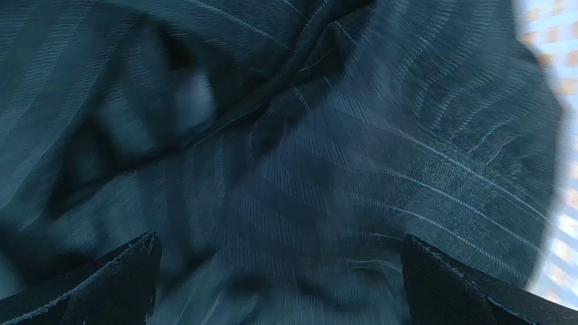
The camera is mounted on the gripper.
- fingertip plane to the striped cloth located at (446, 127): 7.4 centimeters.
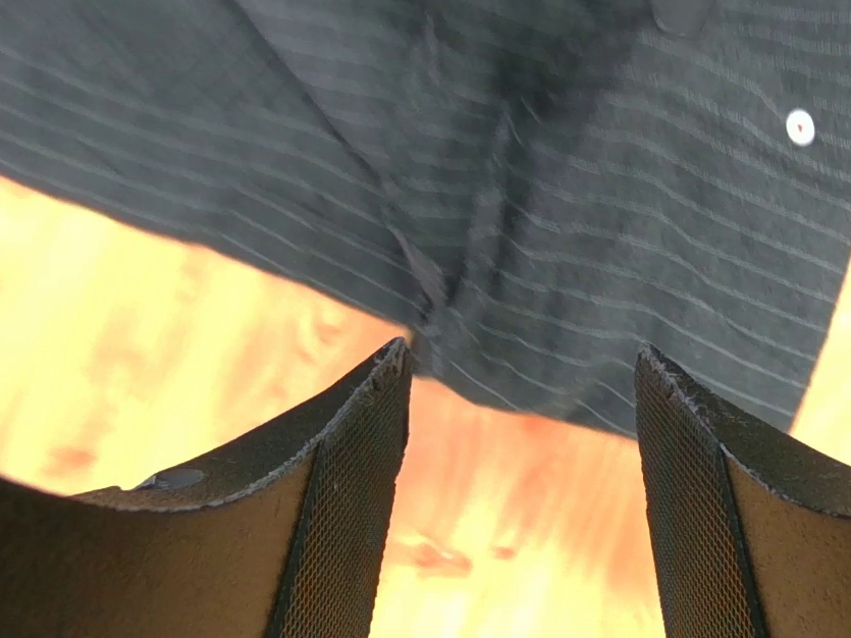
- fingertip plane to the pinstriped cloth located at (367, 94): 14.9 centimeters.
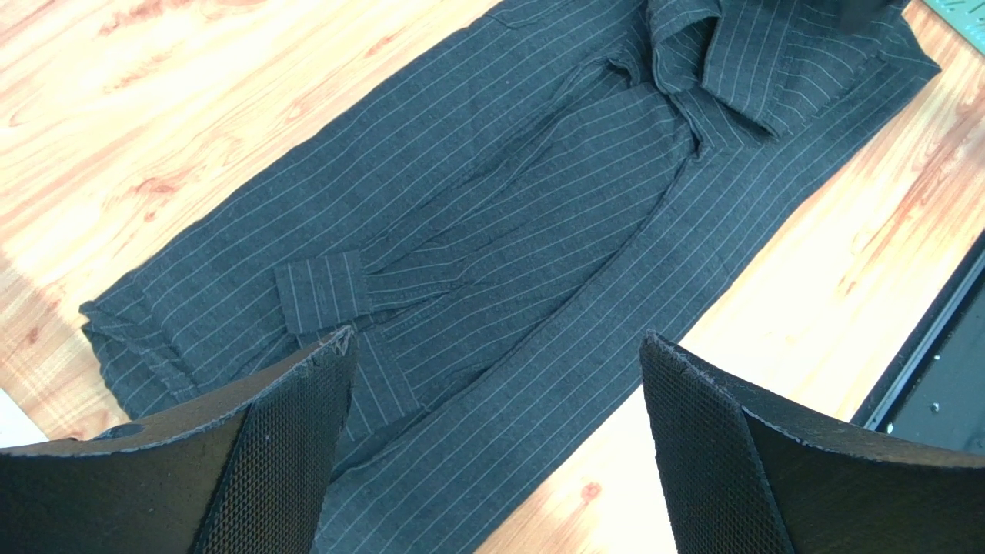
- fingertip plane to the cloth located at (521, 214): 18.0 centimeters.
